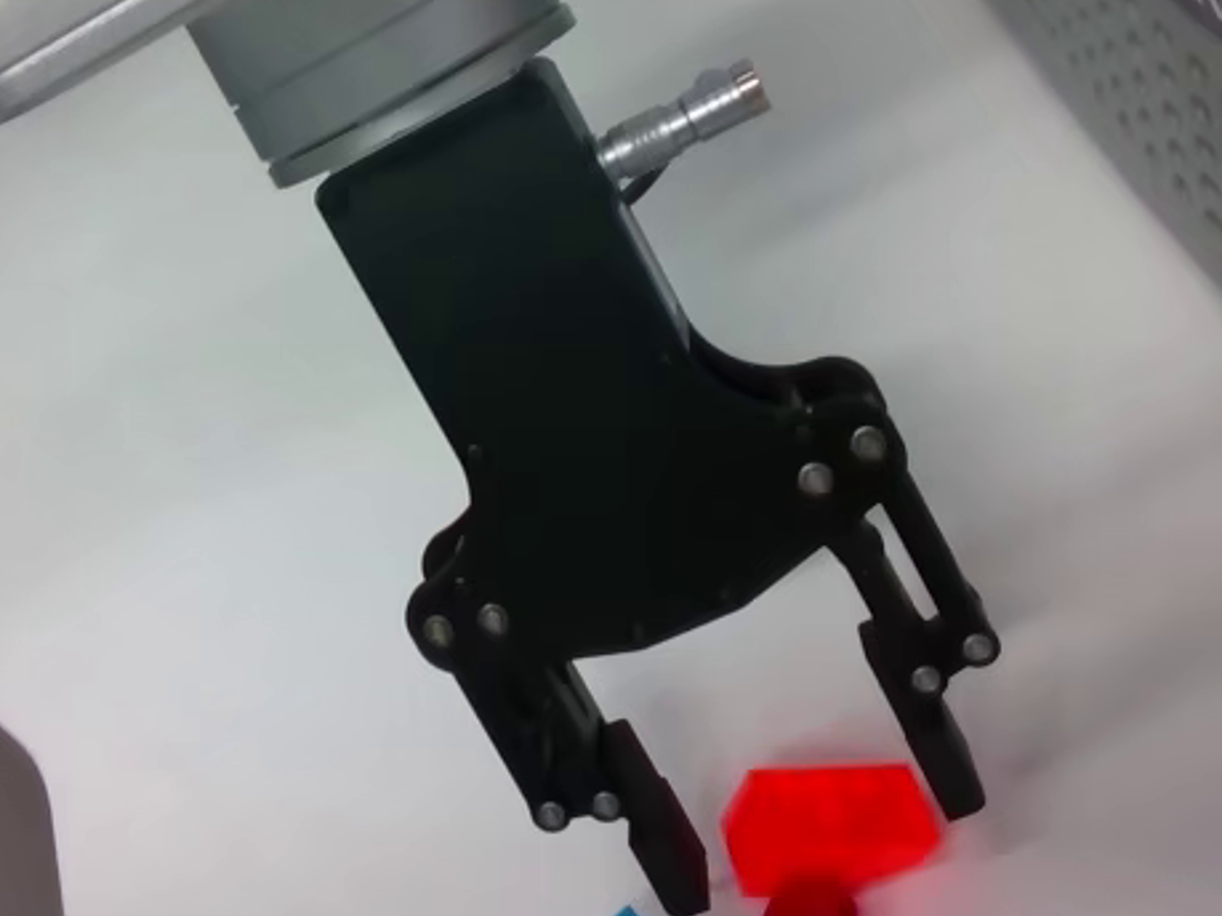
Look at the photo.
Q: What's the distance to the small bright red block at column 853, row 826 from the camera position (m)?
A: Roughly 0.293 m.
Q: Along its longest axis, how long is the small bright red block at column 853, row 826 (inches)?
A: Somewhere around 1.5 in.
